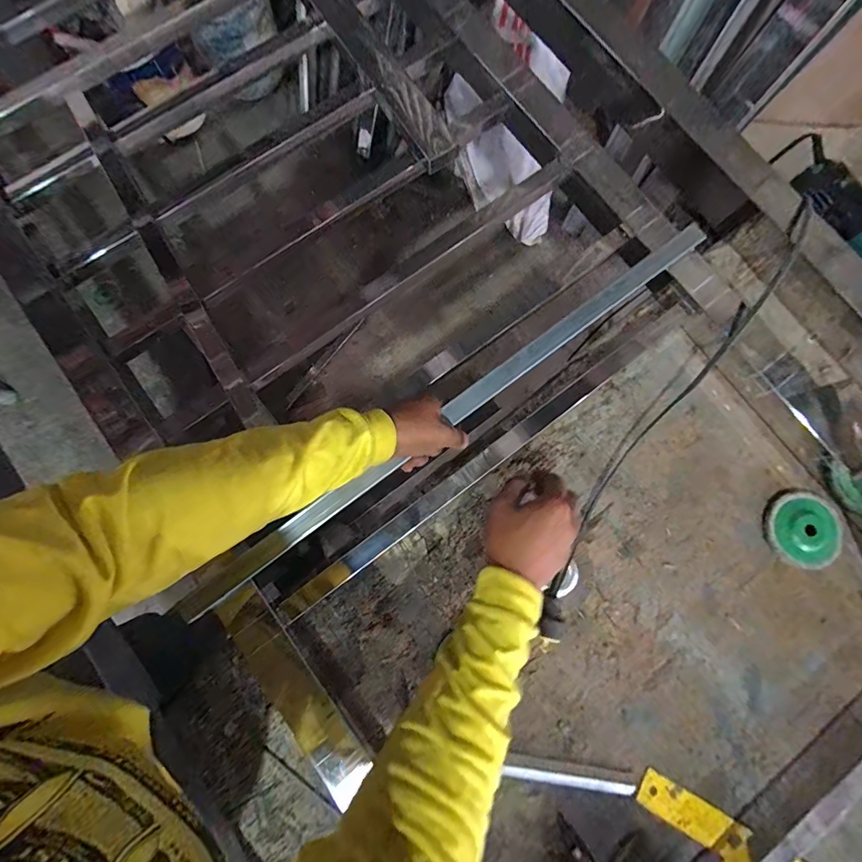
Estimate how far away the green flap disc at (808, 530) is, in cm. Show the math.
Opposite edges: (762, 530), (844, 530)
Physical size ≈ 10.4 cm
Size in pixels = 844 − 762 = 82 px
Focal length ≈ 430 px
Depth = focal length × physical size / size in pixels = 430 × 10.4 / 82 = 54.5 cm
